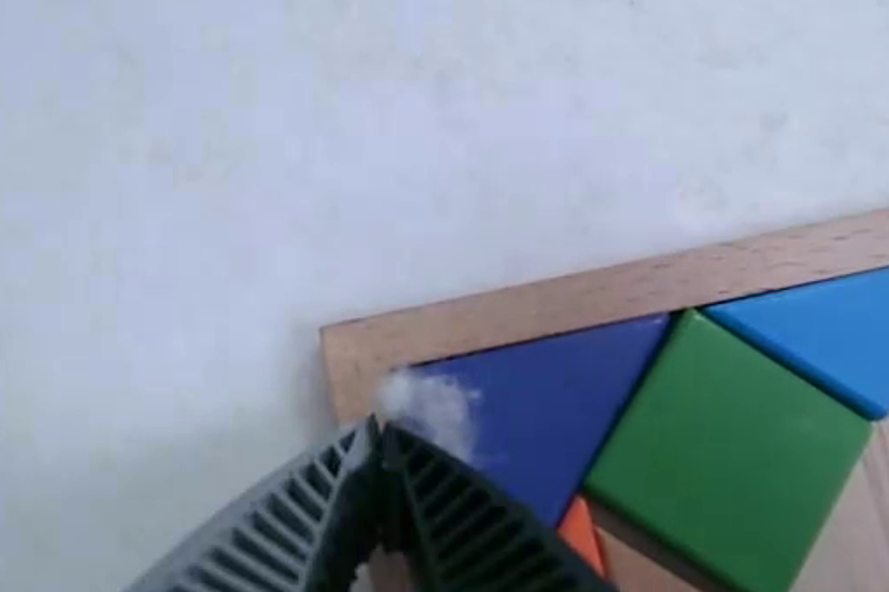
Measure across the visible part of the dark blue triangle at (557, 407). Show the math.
Physical size ≈ 2.4 cm
Endpoints: (543, 340), (575, 492)
Size in pixels = √((575 - 543)² + (492 - 340)²) = 155 px
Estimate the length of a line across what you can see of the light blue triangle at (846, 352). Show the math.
Physical size ≈ 2.3 cm
Endpoints: (831, 280), (860, 413)
Size in pixels = √((860 - 831)² + (413 - 280)²) = 136 px
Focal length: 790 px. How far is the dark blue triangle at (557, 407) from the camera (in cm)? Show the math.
Depth = focal length · physical size / size in pixels = 790 · 2.4 / 155 = 12.2 cm
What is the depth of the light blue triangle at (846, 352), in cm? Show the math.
Depth = focal length · physical size / size in pixels = 790 · 2.3 / 136 = 13.4 cm
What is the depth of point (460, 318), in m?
0.127
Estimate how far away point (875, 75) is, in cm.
15.4
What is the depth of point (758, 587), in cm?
12.1
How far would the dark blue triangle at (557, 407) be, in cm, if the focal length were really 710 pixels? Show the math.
Depth = focal length · physical size / size in pixels = 710 · 2.4 / 155 = 11.0 cm
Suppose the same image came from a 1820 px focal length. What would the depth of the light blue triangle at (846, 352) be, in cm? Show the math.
Depth = focal length · physical size / size in pixels = 1820 · 2.3 / 136 = 30.8 cm
